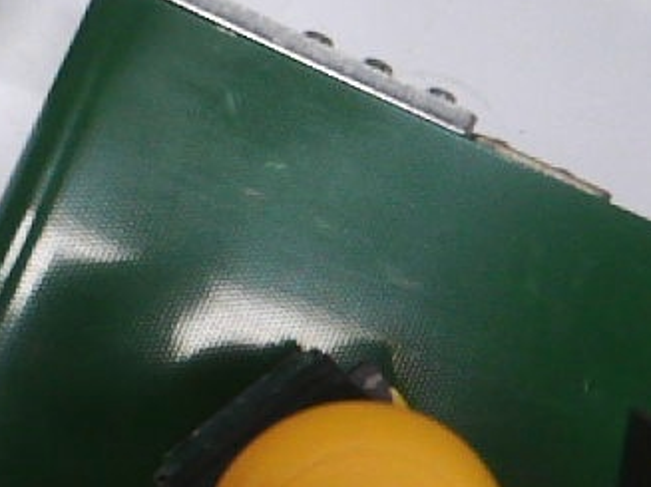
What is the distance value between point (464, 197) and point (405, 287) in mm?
21

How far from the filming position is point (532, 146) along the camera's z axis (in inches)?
10.68

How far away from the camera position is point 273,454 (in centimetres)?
11.2

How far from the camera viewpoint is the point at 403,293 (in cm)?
19.0

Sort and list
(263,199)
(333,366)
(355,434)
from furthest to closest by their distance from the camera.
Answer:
1. (263,199)
2. (333,366)
3. (355,434)

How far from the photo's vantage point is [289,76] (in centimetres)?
18.7

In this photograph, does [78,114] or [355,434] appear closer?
[355,434]

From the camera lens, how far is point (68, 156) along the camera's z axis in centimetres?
18.1

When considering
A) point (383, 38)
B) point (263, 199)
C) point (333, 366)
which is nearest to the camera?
point (333, 366)

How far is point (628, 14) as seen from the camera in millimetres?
279

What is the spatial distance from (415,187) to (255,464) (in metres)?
0.090

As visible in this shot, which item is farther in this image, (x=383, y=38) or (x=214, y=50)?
(x=383, y=38)

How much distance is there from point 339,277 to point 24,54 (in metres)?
0.113

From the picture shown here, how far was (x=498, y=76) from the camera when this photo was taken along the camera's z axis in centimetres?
27.1

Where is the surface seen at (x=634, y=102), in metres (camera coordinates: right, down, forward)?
(0.086, -0.040, 0.277)

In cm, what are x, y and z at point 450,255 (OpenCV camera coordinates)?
(2.5, 0.2, 19.1)

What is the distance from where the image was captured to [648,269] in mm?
198

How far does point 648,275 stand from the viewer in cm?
19.8

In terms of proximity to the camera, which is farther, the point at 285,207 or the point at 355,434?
the point at 285,207

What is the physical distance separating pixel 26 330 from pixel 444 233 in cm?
8.1

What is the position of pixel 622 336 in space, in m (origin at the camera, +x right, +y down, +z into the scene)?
(0.059, 0.019, 0.197)

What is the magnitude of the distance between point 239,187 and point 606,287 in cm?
7.6
